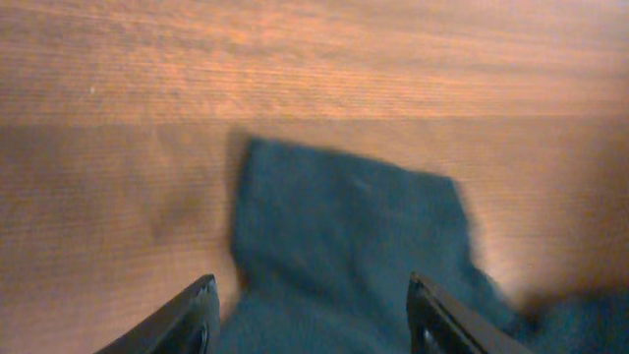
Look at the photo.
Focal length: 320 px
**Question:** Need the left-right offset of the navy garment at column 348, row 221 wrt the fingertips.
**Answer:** right by 1.7 cm

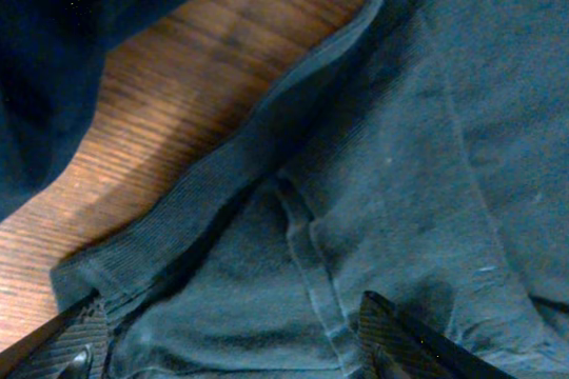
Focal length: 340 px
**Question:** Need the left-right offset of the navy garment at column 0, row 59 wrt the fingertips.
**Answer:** left by 2.8 cm

